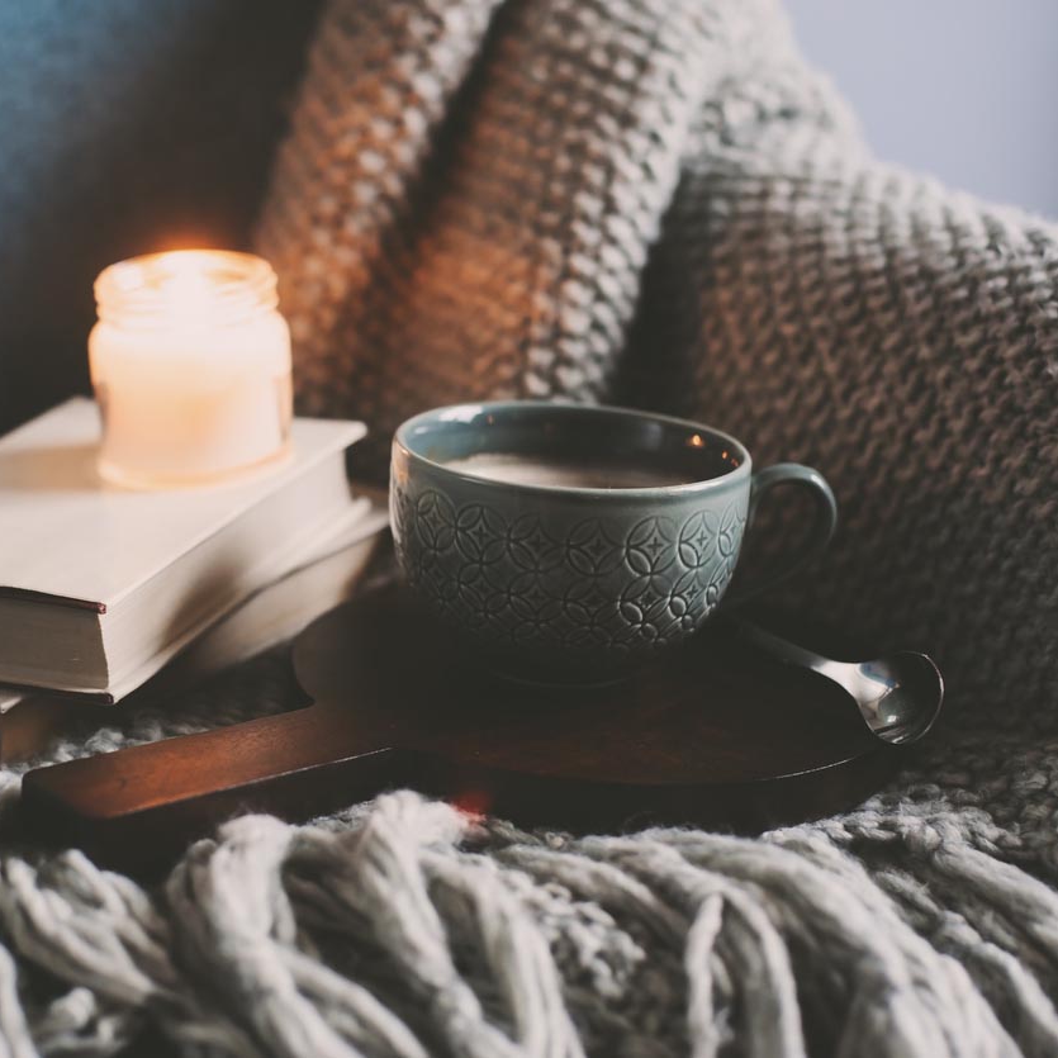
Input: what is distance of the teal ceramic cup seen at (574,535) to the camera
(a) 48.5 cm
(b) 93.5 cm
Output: a
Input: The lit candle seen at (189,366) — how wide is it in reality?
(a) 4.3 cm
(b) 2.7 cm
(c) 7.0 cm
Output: c
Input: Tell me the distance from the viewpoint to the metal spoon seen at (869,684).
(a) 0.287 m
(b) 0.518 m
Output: b
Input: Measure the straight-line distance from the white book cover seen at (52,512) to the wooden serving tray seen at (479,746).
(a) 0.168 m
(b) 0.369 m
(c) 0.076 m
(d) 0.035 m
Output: a
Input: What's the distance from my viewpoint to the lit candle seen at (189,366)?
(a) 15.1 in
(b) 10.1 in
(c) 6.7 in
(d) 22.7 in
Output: d
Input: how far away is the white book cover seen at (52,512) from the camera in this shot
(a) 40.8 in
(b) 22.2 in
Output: b
